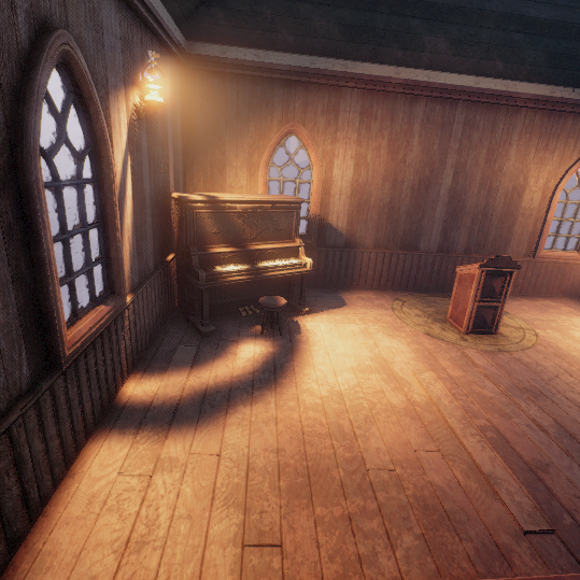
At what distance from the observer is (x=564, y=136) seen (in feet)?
21.3

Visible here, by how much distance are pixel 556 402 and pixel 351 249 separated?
13.7 ft

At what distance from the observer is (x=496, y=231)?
7.09 m

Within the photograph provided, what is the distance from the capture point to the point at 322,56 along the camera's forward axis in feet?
19.2

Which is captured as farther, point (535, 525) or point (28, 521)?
point (535, 525)

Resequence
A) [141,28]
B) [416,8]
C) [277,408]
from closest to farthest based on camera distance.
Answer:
[277,408] → [141,28] → [416,8]

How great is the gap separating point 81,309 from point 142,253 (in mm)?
1355

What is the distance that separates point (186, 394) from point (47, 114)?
74.4ft

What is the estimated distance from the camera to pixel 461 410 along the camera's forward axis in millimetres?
3664

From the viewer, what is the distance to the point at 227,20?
220 inches

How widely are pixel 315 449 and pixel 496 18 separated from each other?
753cm

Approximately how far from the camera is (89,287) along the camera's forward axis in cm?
309

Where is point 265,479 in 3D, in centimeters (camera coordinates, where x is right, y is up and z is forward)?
(-19, -150, 277)

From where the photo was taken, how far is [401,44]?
5843 millimetres

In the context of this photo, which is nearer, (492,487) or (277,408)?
(492,487)

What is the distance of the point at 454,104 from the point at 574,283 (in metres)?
4.94

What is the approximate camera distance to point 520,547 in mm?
2362

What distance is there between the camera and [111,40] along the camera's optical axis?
10.3 ft

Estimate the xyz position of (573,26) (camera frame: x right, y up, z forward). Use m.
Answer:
(5.09, 4.74, 5.88)

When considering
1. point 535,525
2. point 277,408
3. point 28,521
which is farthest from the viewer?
point 277,408

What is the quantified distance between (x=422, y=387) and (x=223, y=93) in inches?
222

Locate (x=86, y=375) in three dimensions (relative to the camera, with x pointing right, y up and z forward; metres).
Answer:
(-1.69, -0.71, 2.96)

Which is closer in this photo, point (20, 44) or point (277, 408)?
point (20, 44)
